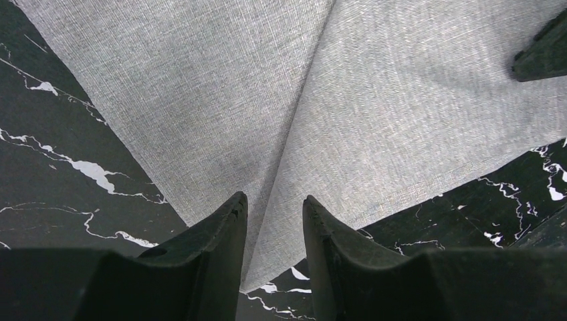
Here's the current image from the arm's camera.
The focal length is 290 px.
Query: Does reaching the cloth at (349, 101) mean moving the hand left or right?
Result: I'm going with right.
